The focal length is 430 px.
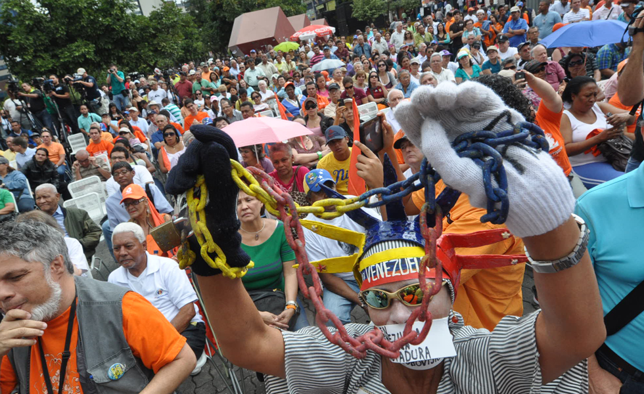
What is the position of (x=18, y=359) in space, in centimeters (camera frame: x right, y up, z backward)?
(-163, -87, -232)

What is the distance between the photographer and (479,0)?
20000 mm

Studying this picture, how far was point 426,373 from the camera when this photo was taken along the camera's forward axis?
167 centimetres

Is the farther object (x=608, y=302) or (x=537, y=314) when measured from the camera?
(x=608, y=302)

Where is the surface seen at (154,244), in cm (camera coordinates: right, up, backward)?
(-171, -49, -445)

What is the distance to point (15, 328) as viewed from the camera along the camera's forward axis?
2082 mm

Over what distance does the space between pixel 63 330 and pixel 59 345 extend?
79 mm

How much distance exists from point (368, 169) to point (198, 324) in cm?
235

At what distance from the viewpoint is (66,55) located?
2028 centimetres

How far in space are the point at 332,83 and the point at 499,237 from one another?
825 cm

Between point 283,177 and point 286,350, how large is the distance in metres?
3.82

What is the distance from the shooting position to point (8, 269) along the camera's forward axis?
2.13 metres

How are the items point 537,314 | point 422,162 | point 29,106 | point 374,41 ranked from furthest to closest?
point 374,41
point 29,106
point 537,314
point 422,162

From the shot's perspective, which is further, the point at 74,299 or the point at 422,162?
the point at 74,299

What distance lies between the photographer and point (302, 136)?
7297 millimetres

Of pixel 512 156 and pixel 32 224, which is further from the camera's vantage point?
pixel 32 224

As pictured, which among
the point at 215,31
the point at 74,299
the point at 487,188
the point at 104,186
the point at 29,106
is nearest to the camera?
the point at 487,188

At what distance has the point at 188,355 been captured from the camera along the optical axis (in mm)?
2467

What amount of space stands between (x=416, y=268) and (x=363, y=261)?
22cm

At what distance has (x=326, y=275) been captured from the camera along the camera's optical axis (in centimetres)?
388

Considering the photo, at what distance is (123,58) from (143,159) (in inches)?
669

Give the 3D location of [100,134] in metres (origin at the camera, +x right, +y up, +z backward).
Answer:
(-4.98, 1.41, -9.78)

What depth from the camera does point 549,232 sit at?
3.72 feet
